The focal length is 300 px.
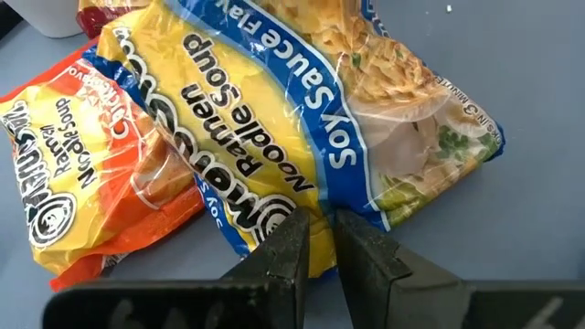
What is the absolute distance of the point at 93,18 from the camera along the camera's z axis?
209 millimetres

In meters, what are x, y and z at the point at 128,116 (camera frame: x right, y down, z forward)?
(-0.072, -0.022, 0.128)

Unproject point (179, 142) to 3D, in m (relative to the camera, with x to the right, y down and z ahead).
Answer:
(-0.035, -0.008, 0.090)

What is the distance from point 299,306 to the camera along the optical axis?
67 millimetres

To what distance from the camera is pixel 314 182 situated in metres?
0.09

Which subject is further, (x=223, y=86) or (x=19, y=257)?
(x=19, y=257)

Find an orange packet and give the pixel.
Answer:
[83, 174]

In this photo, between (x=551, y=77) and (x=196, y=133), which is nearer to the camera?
(x=196, y=133)

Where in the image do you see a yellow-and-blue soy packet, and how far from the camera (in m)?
[301,128], 0.092 m

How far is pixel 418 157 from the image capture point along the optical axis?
0.328ft

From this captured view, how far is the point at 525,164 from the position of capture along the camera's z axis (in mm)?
117

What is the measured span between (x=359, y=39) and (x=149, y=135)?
0.09 m

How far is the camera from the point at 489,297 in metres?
0.04

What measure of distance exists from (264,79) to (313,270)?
65 mm

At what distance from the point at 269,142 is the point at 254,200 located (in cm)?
1.9

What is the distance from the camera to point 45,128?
142mm

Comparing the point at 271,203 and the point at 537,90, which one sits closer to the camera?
the point at 271,203

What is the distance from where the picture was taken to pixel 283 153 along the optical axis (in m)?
0.09

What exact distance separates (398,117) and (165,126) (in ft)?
0.24
